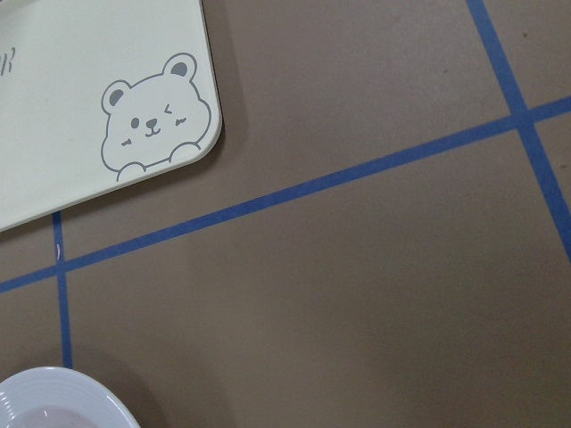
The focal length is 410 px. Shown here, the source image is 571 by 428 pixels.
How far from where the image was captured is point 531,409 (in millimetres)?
239

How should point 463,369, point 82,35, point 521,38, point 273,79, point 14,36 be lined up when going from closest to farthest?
point 463,369, point 521,38, point 273,79, point 82,35, point 14,36

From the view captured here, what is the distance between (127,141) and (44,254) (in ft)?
0.437

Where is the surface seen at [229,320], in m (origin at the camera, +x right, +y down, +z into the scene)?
(-0.043, 0.081, 0.311)

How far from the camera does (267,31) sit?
0.347 metres

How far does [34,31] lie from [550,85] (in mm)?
494

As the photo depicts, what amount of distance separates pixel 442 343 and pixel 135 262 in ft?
0.808

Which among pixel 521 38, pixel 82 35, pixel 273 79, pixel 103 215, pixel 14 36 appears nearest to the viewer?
pixel 521 38

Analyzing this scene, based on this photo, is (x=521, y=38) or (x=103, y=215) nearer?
(x=521, y=38)

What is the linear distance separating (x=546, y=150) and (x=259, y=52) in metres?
0.227

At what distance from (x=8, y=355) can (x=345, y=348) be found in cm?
31.4

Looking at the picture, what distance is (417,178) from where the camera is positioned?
0.284m

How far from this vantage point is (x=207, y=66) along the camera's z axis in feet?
1.174

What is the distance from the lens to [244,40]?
0.353m

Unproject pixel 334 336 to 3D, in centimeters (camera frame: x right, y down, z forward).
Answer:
(3.3, 8.5, 28.3)

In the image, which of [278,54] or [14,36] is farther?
[14,36]

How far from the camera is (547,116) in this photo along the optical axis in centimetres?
26.4

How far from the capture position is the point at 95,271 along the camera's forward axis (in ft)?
1.186

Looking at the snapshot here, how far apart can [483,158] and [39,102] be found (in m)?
0.418

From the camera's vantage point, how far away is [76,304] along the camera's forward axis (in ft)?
1.188

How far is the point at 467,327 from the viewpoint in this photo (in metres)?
0.257

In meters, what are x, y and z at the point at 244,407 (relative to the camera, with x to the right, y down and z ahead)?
(-0.030, 0.139, 0.295)

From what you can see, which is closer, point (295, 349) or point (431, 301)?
point (431, 301)
